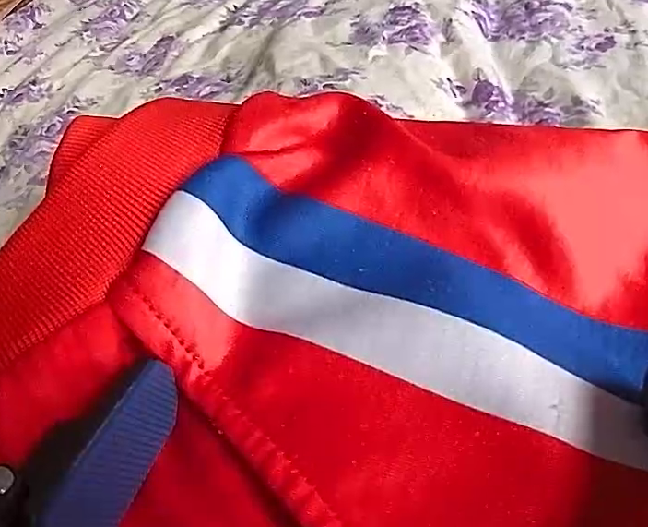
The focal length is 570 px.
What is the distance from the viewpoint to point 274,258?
127mm

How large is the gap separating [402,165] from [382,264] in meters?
0.024

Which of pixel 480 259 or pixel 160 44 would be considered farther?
pixel 160 44

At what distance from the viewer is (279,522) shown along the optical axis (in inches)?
3.69

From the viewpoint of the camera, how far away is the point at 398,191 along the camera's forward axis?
0.422ft

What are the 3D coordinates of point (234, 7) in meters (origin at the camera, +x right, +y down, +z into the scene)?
(-0.063, -0.166, 0.346)

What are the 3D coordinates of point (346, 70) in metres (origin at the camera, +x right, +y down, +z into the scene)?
(0.008, -0.076, 0.217)

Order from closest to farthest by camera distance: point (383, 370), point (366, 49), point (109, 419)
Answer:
point (109, 419) < point (383, 370) < point (366, 49)

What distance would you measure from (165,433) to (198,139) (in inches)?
2.78

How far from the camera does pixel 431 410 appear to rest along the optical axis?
104 millimetres

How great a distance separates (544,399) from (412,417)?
0.086 ft

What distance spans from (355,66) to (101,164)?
0.410ft

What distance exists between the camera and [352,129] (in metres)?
0.138

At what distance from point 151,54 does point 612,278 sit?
0.288 meters

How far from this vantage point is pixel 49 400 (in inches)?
3.92

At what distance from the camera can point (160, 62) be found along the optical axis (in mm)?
301

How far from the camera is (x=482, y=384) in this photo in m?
0.106

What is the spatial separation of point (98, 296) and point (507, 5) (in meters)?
0.255

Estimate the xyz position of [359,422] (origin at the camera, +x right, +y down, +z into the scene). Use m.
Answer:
(0.006, 0.030, 0.104)

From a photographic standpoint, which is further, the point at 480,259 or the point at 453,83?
the point at 453,83

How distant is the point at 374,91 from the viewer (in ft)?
0.665

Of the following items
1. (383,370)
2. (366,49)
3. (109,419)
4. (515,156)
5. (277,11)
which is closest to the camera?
(109,419)
